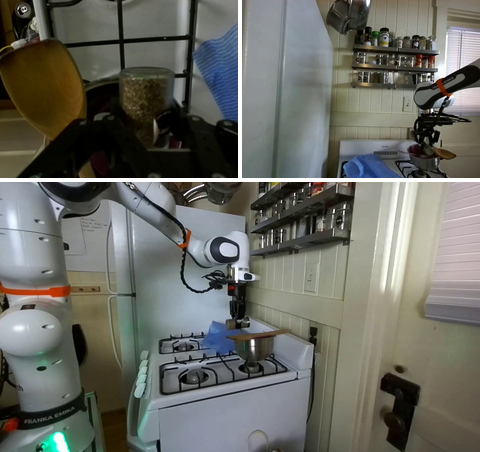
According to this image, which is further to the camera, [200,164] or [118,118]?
[118,118]

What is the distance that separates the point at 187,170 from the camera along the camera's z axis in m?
0.09

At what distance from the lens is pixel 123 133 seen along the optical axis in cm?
10.1

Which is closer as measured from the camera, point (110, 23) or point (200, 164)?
point (200, 164)

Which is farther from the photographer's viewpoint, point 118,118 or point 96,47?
point 96,47

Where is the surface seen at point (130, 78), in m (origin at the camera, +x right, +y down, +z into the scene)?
(0.008, -0.008, 0.137)

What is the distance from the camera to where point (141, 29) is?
31.6 cm

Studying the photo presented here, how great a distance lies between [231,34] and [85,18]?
229 mm

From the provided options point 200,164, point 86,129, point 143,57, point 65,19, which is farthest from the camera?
point 143,57

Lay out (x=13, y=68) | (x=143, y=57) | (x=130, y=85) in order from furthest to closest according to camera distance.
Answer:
1. (x=143, y=57)
2. (x=13, y=68)
3. (x=130, y=85)

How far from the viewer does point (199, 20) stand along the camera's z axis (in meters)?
0.29

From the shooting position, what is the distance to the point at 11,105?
4.473 feet

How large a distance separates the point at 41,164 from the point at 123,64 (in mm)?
246

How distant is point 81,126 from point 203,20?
27.1 centimetres

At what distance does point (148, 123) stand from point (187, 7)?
9.28 inches

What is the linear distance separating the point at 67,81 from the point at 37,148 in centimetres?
87.1

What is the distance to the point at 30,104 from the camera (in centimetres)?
17.3

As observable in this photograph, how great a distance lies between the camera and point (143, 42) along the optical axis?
0.32m

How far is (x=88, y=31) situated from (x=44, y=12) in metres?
0.08

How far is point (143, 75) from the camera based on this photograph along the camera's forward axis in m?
0.14

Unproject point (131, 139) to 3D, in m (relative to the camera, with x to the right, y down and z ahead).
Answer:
(0.006, 0.026, 0.096)

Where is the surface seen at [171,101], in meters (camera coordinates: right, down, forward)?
(0.041, 0.010, 0.146)

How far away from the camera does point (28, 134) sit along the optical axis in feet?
3.38
